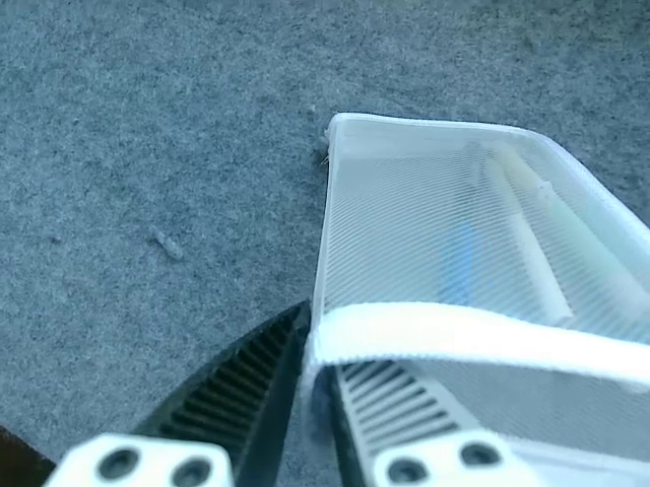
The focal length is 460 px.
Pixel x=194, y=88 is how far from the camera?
about 30.5 centimetres
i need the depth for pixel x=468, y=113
about 27.5 centimetres
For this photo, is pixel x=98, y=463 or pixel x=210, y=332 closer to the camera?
pixel x=98, y=463
